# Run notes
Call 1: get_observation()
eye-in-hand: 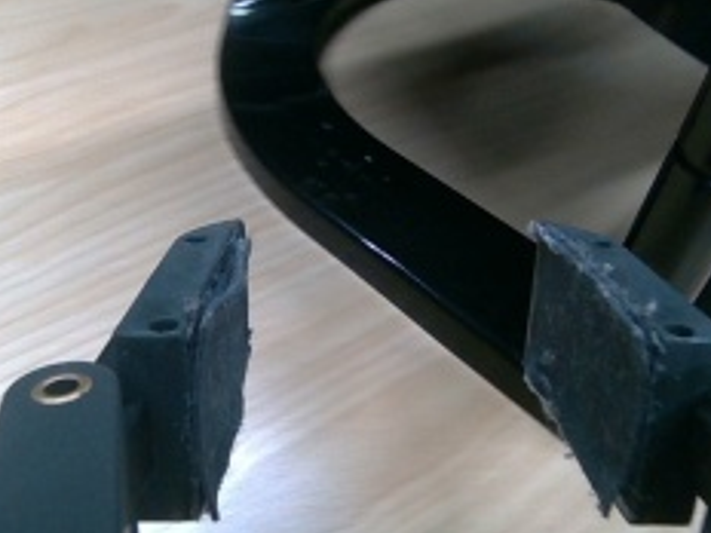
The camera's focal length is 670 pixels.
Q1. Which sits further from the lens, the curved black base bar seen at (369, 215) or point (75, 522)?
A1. the curved black base bar seen at (369, 215)

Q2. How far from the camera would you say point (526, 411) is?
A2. 16.8 centimeters

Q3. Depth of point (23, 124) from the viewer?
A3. 22.9 centimeters

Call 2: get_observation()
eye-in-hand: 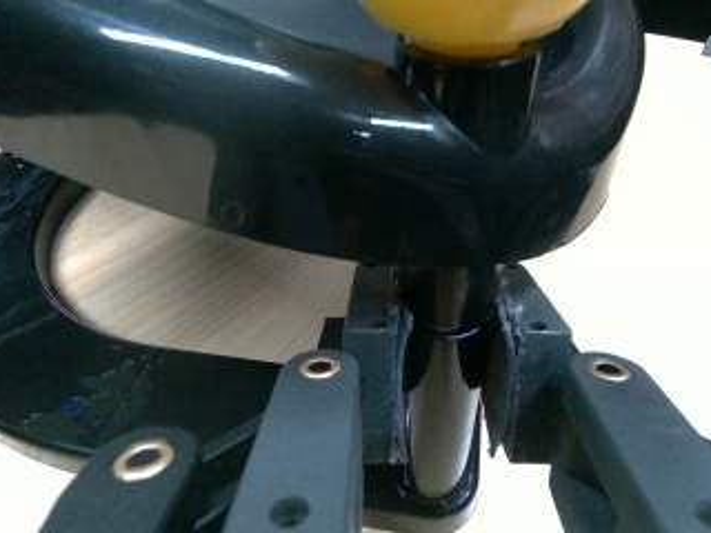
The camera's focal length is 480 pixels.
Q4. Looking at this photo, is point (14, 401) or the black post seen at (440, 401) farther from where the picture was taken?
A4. point (14, 401)

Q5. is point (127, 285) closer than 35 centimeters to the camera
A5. yes

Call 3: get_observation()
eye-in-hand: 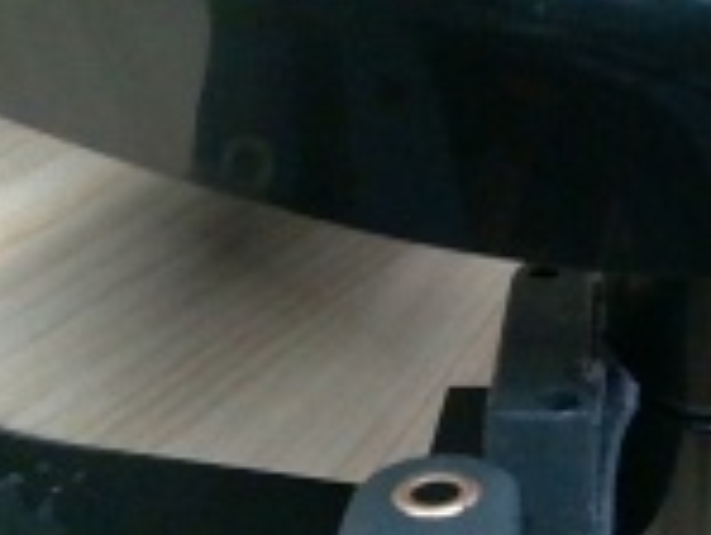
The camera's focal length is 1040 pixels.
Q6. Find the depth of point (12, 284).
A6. 21.9 centimeters

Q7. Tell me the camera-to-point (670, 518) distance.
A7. 8.4 centimeters

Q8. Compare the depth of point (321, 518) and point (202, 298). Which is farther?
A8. point (202, 298)

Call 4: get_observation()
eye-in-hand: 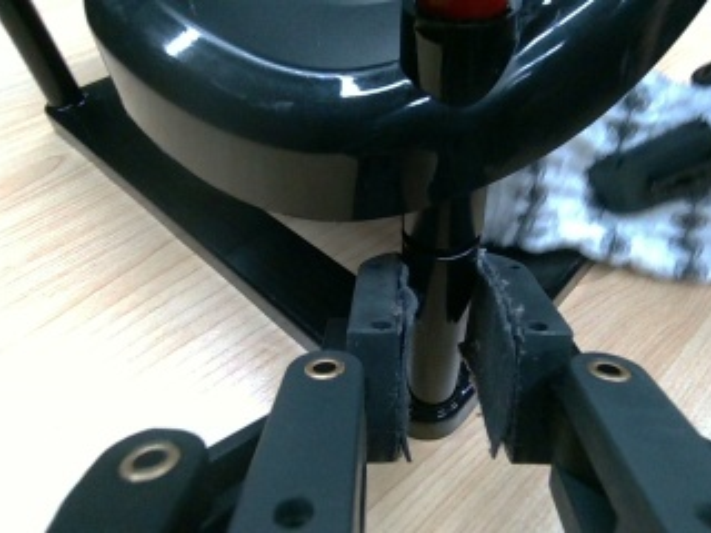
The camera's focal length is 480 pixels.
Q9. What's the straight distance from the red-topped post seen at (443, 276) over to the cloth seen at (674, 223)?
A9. 13.8 centimeters

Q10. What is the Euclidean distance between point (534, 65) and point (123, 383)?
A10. 15.9 centimeters

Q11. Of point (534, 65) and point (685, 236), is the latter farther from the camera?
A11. yes

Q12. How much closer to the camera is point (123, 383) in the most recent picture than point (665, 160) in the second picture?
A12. 8.7 centimeters

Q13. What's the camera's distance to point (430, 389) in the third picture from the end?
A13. 8.9 centimeters

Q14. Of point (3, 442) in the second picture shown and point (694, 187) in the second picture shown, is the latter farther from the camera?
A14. yes

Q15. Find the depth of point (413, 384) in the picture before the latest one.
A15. 18.3 centimeters

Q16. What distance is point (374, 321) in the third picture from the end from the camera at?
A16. 7.9 centimeters

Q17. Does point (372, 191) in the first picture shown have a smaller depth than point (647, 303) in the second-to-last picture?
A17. no

